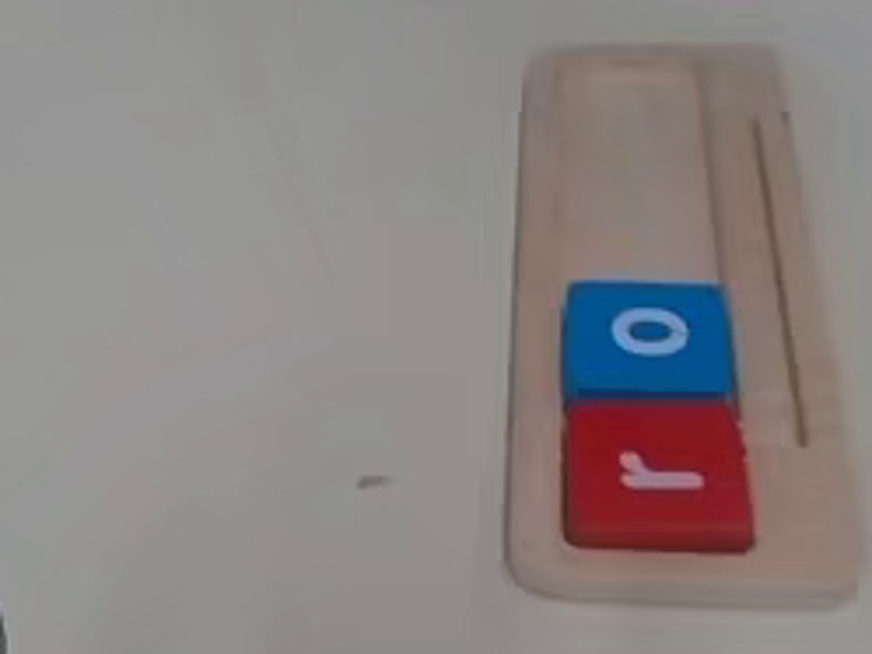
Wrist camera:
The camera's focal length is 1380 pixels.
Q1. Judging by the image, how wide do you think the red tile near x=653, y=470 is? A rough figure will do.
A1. 30 mm

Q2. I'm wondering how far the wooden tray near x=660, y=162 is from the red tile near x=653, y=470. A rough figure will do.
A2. 93 mm

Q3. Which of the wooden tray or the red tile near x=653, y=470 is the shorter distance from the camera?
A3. the red tile

